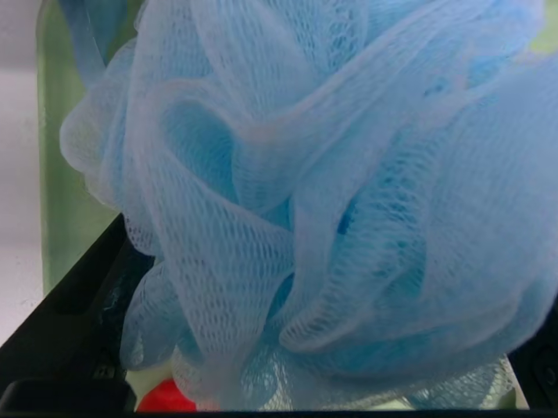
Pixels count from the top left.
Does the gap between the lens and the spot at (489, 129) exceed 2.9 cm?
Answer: Yes.
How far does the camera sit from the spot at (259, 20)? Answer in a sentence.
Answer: The spot at (259, 20) lies at roughly 7 cm from the camera.
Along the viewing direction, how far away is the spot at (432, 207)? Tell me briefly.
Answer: The scene depth at the spot at (432, 207) is 6 cm.
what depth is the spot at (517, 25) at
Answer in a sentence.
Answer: Relative to the camera, the spot at (517, 25) sits at a depth of 7 cm.
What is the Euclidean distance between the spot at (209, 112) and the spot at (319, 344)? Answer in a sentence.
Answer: A string stretched from the spot at (209, 112) to the spot at (319, 344) would measure 5 cm.
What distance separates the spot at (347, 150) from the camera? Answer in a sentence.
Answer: From the look of it, the spot at (347, 150) is 7 cm from the camera.
